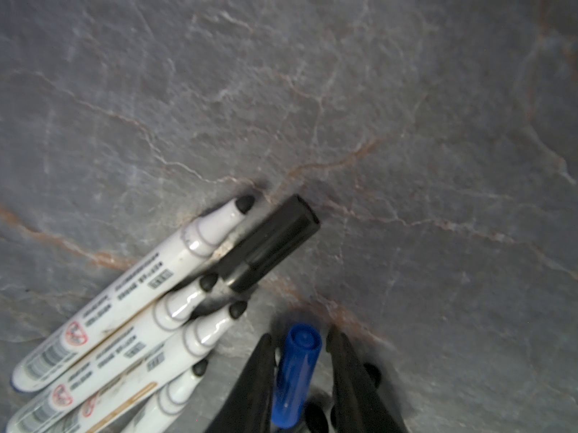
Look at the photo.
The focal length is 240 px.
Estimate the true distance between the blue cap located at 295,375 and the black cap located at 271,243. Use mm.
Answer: 48 mm
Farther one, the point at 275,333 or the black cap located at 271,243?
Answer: The point at 275,333
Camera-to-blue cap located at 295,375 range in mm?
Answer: 89 mm
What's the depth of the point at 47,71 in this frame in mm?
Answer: 81 mm
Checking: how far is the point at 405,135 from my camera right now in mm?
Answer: 72 mm
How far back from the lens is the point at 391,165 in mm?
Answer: 75 mm
